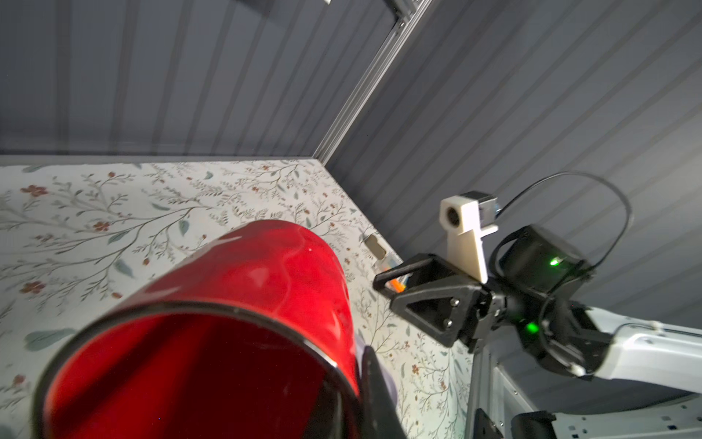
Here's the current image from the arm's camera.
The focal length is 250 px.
From this vantage point, how far off is the spot at pixel (553, 345)? Measure in metres. Digits only. 0.270
From this vantage point, how far off is the spot at pixel (284, 27)? Measure in metres. Digits only. 0.453
From this vantage point, how far off is the spot at pixel (455, 406)? Measure in metres. Digits only. 0.498
From this vantage point, how far off is the spot at pixel (449, 28)? Measure in metres. Digits only. 0.610
From this vantage point, how far off is the spot at pixel (641, 123)? Measure in metres. Digits only. 0.479
From this vantage point, how far off is the spot at pixel (599, 300)? Measure in metres. Digits only. 0.559
Estimate the distance between the camera and the spot at pixel (330, 157). Measure in metres. Digits only. 0.855
